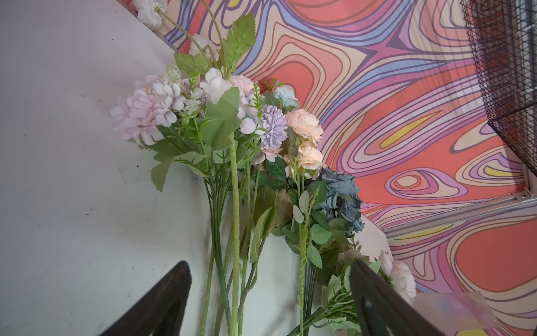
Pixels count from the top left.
(1) How far does the TCP still need to travel forward to reach the level of the pale green stem at (233, 314)? A rough figure will do.
Solution: About 0.04 m.
(2) In this wrist-cam shot, is the pale green stem at (233, 314) right of the fingers? Reply YES or NO.
Solution: NO.
(3) What is the up/down distance the TCP must travel in the tool frame to align with the pale green stem at (233, 314)? A rough figure will do.
Solution: Down by 0.12 m.
